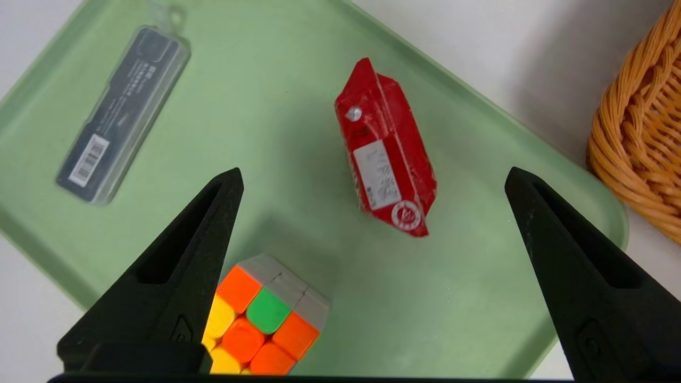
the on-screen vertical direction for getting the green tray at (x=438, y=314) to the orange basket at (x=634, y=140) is up
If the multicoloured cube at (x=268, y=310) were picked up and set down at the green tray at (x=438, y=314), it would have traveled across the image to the right.
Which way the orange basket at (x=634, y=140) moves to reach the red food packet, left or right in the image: left.
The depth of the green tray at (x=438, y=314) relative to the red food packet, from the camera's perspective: farther.
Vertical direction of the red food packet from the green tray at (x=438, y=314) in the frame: up
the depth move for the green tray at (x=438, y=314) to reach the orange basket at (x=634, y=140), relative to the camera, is closer
